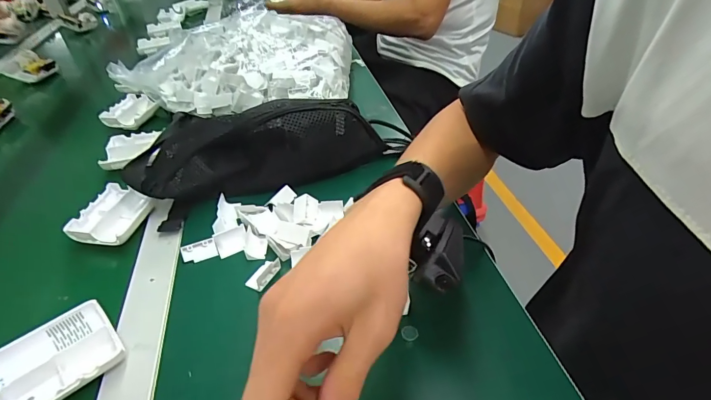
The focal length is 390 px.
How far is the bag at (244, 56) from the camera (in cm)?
66.8
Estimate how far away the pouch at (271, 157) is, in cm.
46.3
